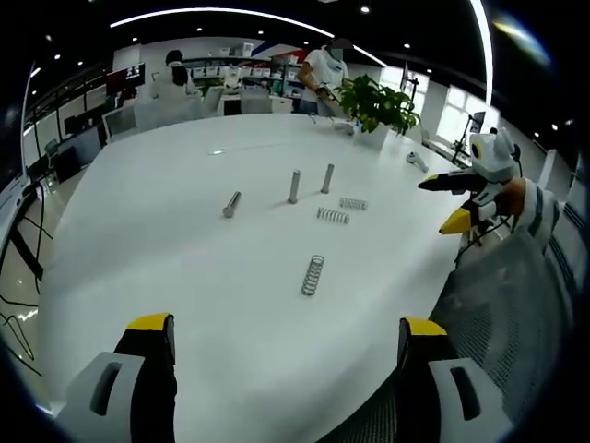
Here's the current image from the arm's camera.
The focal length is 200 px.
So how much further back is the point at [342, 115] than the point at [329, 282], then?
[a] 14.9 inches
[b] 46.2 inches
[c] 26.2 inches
b

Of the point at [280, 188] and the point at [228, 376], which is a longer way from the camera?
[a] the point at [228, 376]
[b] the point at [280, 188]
b

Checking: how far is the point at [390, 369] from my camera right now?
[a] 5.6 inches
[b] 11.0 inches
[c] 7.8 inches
a

